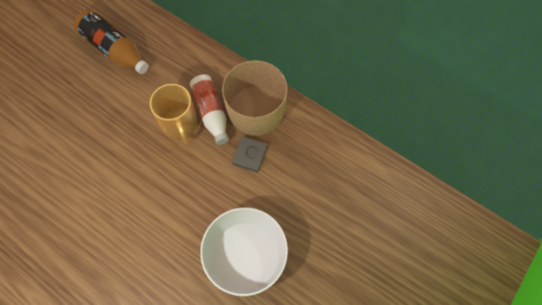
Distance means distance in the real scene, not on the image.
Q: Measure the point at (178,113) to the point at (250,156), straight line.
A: 0.206 m
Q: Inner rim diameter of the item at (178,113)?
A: 0.082 m
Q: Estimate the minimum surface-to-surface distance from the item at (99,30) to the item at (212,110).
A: 0.114 m
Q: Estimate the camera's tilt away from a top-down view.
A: 21 deg
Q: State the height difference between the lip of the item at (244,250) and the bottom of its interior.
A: 0.072 m
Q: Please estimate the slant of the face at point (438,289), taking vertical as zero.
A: 90 deg
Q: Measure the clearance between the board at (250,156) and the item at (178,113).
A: 0.107 m
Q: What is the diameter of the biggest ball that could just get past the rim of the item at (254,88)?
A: 0.137 m
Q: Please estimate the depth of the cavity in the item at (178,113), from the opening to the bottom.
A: 0.106 m
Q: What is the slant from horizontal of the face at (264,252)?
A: 0 deg
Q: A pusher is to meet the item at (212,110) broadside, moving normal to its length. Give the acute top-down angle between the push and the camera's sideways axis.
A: 21 deg
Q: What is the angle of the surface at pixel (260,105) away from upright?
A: 90 deg
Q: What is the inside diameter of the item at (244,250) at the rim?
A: 0.166 m
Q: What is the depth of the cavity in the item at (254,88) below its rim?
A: 0.104 m
